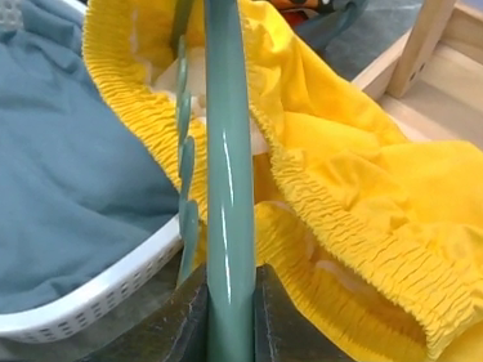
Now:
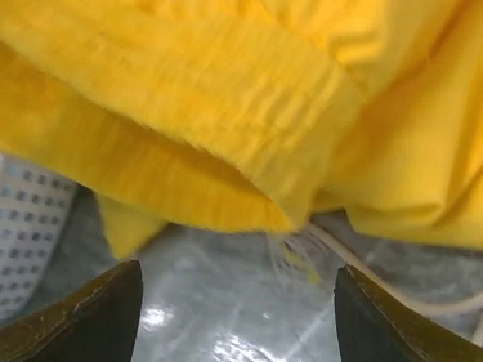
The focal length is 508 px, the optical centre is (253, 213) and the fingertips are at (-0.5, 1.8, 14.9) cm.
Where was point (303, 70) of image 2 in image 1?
[461, 298]
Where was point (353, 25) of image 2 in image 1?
out of view
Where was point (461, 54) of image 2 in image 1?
out of view
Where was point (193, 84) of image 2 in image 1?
[404, 275]
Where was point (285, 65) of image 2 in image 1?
[453, 291]
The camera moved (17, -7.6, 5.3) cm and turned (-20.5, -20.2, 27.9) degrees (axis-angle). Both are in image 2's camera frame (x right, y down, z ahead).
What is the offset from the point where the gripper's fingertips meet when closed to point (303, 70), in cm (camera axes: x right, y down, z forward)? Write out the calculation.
Match in image 1: (461, 298)
Lens distortion: small
With the camera's turn undone = (461, 298) rotated by (20.5, 20.2, -27.9) degrees = (701, -79)
Parallax in x = 701 - 303 = 398 px
Pixels from centre = 701 - 253 = 448 px
Depth = (focal length * move right - pixels from centre * move ahead) / parallax = (508 * 17 - 448 * 5.3) / 398 = (8636 - 2374.4) / 398 = 6261.6 / 398 = 15.7 cm
Right of the camera = (x - centre x) * depth / focal length = (303 - 253) * 15.7 / 508 = 1.5 cm
Down from the camera = (y - centre y) * depth / focal length = (70 - 213) * 15.7 / 508 = -4.4 cm
Offset = (right, down, depth) - fingertips = (1.5, -4.4, 15.7) - (-0.5, 1.8, 14.9) = (2.0, -6.2, 0.8) cm
Would the fingertips close on that exact spot? no
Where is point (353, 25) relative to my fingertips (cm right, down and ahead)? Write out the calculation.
Match in image 1: out of view, so can't triangulate
Depth ~ 15.5 cm
Right of the camera = (x - centre x) * depth / focal length = (353 - 253) * 15.5 / 508 = 3.1 cm
Down from the camera = (y - centre y) * depth / focal length = (25 - 213) * 15.5 / 508 = -5.7 cm
Offset = (right, down, depth) - fingertips = (3.1, -5.7, 15.5) - (-0.5, 1.8, 14.9) = (3.6, -7.5, 0.6) cm
Would the fingertips close on that exact spot? no
